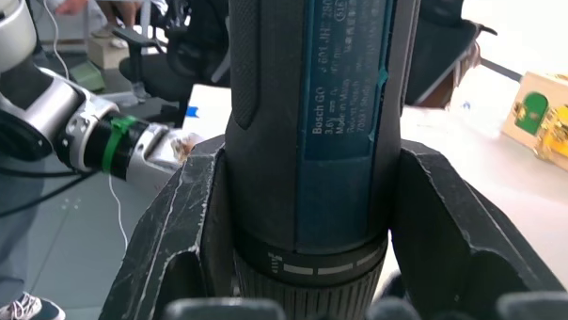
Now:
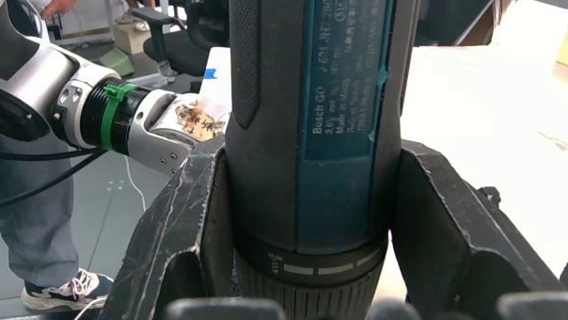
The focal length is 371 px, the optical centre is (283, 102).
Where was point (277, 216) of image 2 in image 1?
on the gripper
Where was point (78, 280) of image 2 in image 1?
[19, 303]
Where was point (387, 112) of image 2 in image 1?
on the gripper
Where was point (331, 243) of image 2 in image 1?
on the gripper
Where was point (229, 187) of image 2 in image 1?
on the gripper
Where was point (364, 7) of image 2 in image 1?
on the gripper
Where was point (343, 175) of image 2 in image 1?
on the gripper
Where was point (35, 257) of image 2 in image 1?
out of view
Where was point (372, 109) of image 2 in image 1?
on the gripper
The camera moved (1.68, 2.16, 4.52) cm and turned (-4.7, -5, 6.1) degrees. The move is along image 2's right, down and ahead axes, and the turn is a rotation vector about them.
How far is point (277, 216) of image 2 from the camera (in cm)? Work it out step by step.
Match in image 1: it moves with the camera, so can't triangulate
Depth by eye: about 7.3 cm
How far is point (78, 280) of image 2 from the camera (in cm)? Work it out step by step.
Match in image 1: (19, 303)
Lens distortion: too large to triangulate
Depth by eye: about 94.5 cm
